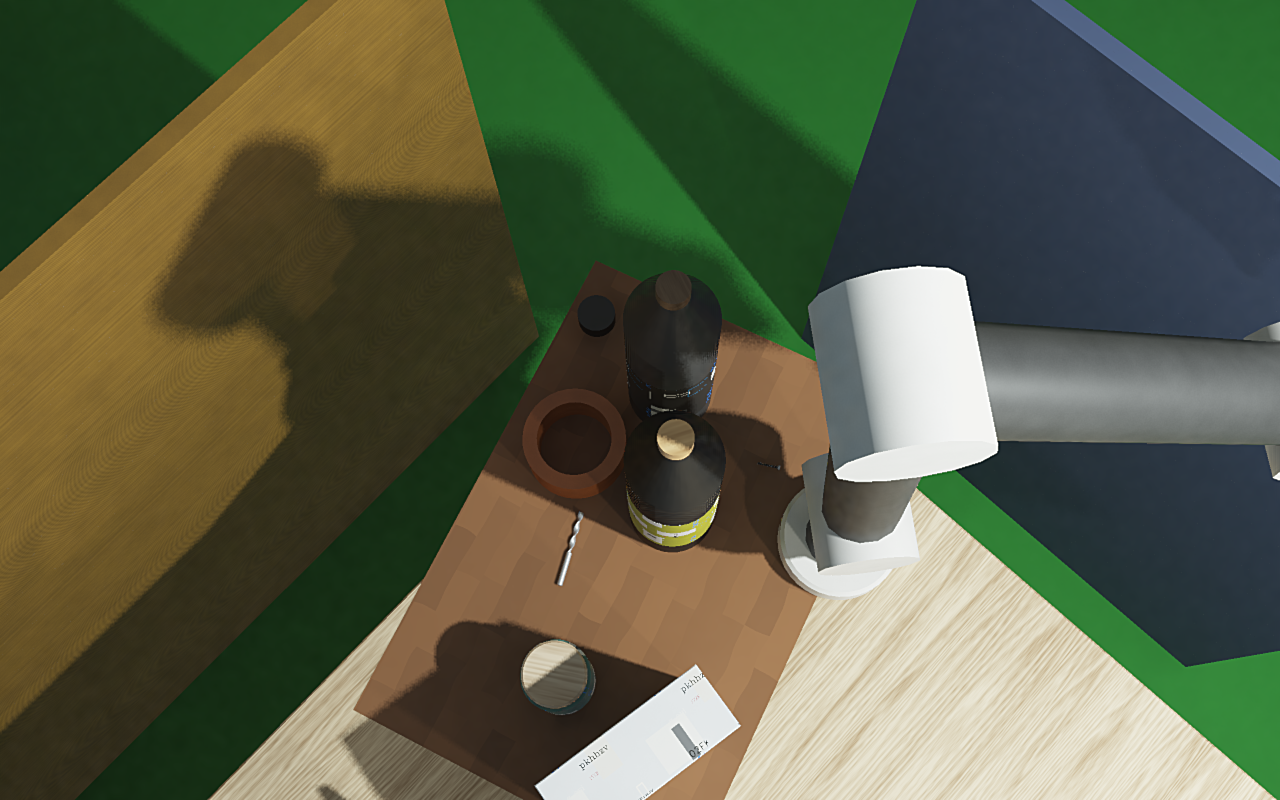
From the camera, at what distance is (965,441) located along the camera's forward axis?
2.221ft

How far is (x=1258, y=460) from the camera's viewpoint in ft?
4.774

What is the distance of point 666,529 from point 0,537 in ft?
2.341

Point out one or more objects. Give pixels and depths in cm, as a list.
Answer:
- jar [557, 677]: 116.2 cm
- bottle [671, 344]: 109.8 cm

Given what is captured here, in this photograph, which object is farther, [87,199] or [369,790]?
[369,790]

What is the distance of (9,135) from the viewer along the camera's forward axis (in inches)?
95.34

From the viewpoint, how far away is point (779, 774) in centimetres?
124.6

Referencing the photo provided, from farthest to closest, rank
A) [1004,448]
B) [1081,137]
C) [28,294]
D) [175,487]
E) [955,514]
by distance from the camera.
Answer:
[955,514] → [1004,448] → [175,487] → [1081,137] → [28,294]

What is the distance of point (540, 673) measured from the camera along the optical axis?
1.163 m

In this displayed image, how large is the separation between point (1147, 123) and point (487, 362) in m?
1.265

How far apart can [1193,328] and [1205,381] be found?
61.1 centimetres

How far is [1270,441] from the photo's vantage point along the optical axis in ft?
2.782

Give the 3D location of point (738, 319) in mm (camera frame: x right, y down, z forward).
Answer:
(178, -145, 2302)

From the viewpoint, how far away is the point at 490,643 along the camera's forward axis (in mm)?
1284

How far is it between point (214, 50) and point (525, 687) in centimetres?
176.0

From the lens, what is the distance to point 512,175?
7.825ft

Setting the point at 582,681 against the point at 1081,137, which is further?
the point at 1081,137

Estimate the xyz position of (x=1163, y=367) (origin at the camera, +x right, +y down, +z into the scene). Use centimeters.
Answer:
(31.9, -2.0, 77.6)
